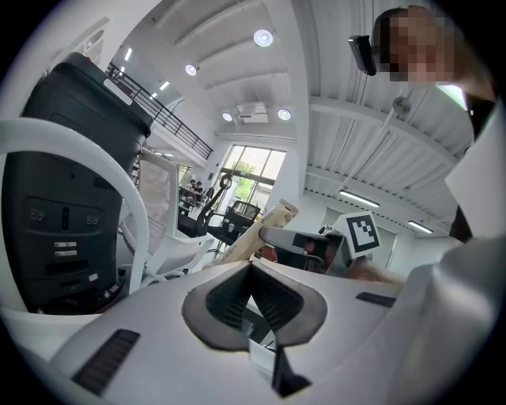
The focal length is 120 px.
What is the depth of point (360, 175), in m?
2.074
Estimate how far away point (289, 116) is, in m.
3.705
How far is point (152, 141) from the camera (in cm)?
389.5
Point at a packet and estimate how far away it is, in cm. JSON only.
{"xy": [263, 222], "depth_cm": 20.5}
